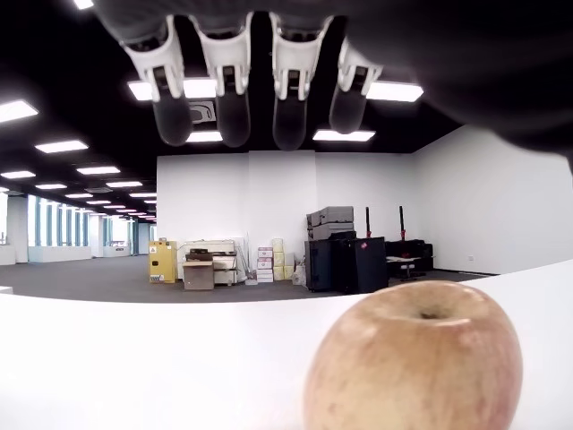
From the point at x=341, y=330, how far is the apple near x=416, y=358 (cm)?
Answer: 2.9 cm.
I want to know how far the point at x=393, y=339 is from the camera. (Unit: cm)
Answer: 8.5 cm.
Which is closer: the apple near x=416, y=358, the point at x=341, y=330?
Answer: The apple near x=416, y=358.
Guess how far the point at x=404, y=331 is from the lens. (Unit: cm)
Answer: 8.6 cm.
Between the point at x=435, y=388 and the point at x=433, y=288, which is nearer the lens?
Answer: The point at x=435, y=388.
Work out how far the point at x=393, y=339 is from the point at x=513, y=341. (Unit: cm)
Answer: 3.8 cm.
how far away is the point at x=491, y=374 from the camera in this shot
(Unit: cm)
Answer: 7.4 cm.
